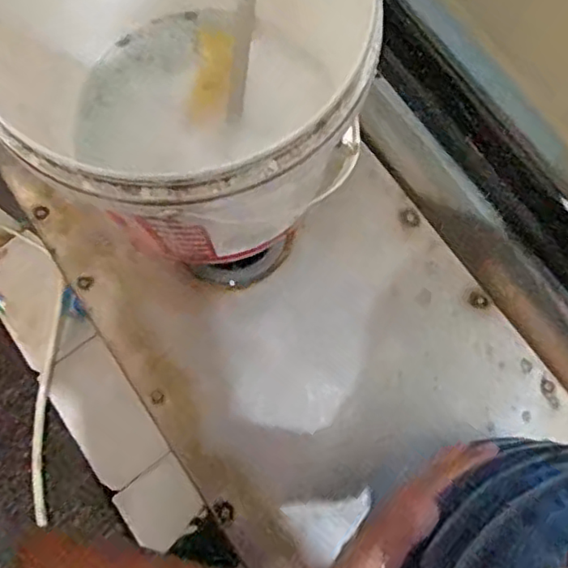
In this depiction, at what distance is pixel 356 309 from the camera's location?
73.8 centimetres

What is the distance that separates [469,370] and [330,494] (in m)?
0.192

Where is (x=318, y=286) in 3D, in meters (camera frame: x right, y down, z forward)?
(0.042, 0.001, 0.747)

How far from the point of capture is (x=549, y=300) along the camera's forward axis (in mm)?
734

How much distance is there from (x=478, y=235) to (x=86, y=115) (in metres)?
0.476

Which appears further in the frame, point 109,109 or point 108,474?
point 108,474

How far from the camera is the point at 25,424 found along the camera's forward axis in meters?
1.361

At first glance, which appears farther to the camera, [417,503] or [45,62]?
[45,62]

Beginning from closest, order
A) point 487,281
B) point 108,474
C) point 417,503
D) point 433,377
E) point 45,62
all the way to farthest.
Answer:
point 417,503
point 45,62
point 433,377
point 487,281
point 108,474

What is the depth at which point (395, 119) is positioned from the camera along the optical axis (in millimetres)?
758

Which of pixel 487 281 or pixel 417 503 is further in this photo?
pixel 487 281

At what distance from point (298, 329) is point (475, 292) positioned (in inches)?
8.04

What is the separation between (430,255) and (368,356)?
0.134 m

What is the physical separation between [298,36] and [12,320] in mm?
1047

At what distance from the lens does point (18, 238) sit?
1431mm

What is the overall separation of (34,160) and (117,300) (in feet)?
1.033

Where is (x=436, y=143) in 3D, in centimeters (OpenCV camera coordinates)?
(18.8, -17.2, 75.2)

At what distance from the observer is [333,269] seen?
2.444ft

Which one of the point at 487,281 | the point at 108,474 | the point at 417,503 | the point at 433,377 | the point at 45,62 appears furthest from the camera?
the point at 108,474

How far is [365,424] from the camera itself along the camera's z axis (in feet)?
2.335

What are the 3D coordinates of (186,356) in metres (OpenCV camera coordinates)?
(-0.107, 0.077, 0.735)

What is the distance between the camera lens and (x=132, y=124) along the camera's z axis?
650 mm

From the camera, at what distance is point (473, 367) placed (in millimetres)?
688
